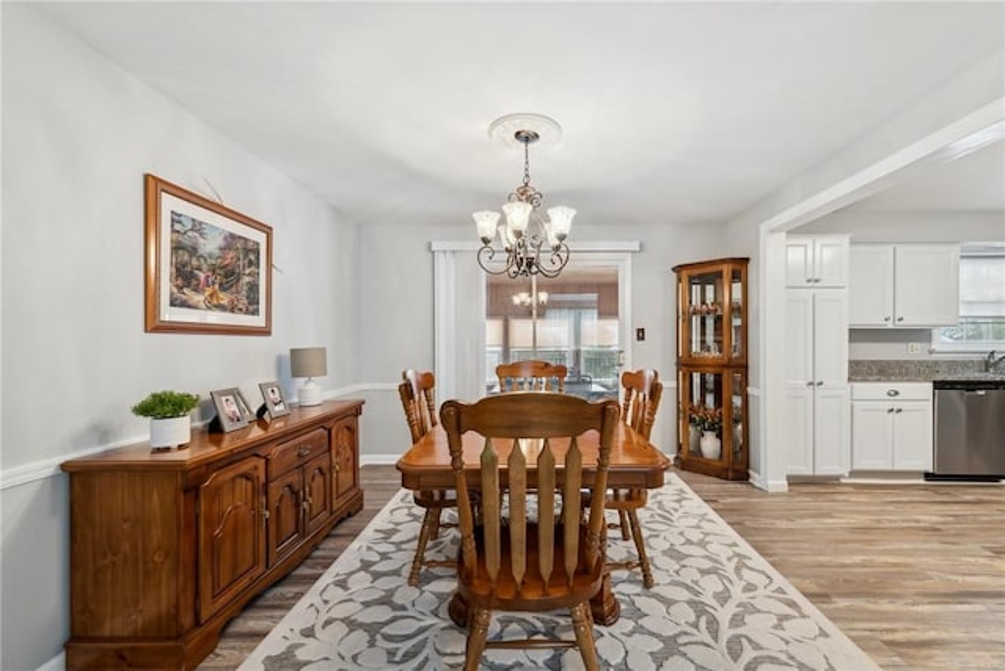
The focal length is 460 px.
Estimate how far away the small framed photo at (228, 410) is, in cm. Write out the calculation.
Endpoints: (225, 388), (237, 430)
Physical size: about 22.1 cm
Size in pixels = sqrt((237 - 225)^2 + (430 - 388)^2) = 44 px
Depth = focal length * physical size / size in pixels = 460 * 22.1 / 44 = 231.0 cm
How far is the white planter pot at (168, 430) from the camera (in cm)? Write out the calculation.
Endpoints: (150, 432), (191, 432)
Physical size: about 16.5 cm
Size in pixels = 191 - 150 = 41 px
Depth = focal length * physical size / size in pixels = 460 * 16.5 / 41 = 185.1 cm
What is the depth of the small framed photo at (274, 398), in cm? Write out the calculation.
Endpoints: (272, 381), (272, 419)
Physical size: about 22.6 cm
Size in pixels = 419 - 381 = 38 px
Depth = focal length * physical size / size in pixels = 460 * 22.6 / 38 = 273.6 cm
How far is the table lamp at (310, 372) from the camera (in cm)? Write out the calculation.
Endpoints: (308, 346), (310, 406)
Physical size: about 40.2 cm
Size in pixels = sqrt((310 - 308)^2 + (406 - 346)^2) = 60 px
Depth = focal length * physical size / size in pixels = 460 * 40.2 / 60 = 308.2 cm
